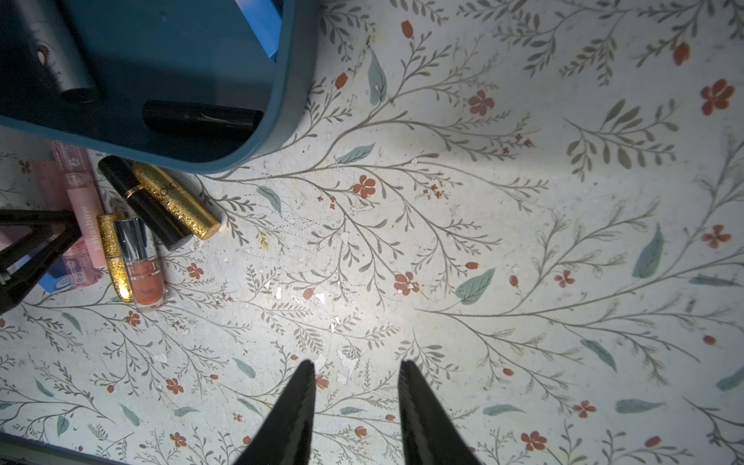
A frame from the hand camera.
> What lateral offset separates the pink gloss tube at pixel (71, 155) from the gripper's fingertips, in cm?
23.6 cm left
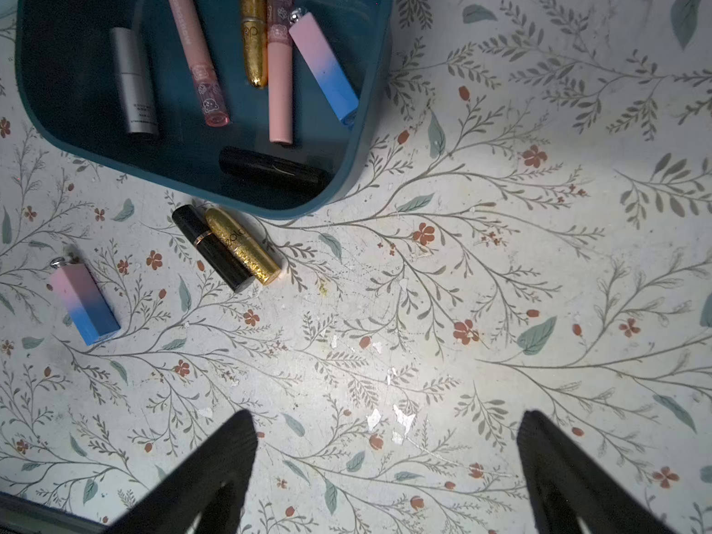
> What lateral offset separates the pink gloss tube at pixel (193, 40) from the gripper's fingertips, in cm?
15.0 cm left
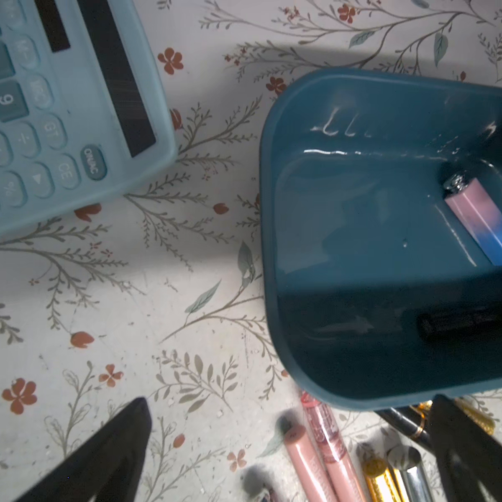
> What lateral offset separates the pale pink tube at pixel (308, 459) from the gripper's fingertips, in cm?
1.3 cm right
